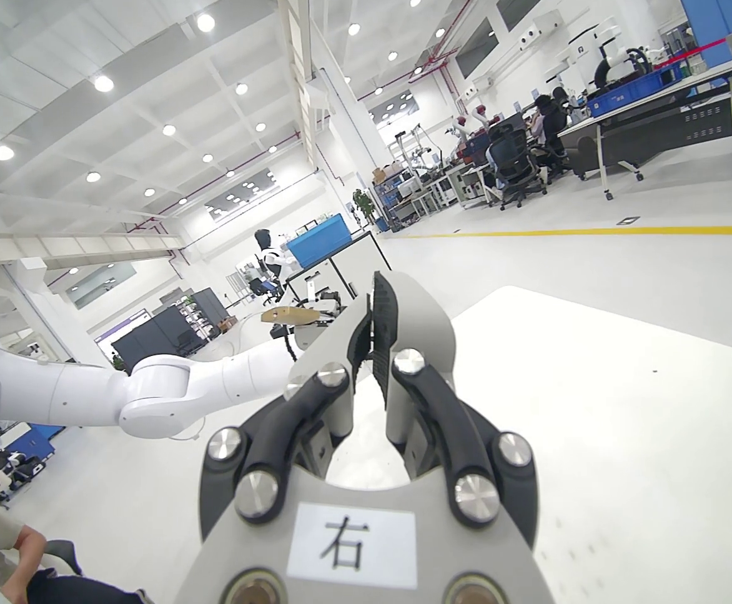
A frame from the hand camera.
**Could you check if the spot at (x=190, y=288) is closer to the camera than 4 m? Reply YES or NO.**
NO

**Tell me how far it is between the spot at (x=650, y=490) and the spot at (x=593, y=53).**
Around 4.46 m

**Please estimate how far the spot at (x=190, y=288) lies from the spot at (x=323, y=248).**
Around 5.10 m

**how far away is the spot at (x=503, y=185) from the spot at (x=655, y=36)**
Around 3.61 m

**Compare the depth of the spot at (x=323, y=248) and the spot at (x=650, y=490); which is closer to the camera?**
The spot at (x=650, y=490)

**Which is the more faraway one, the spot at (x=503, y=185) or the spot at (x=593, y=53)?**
The spot at (x=503, y=185)

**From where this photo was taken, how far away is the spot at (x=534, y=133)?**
Around 4.11 m

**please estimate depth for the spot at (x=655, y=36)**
Around 4.16 m

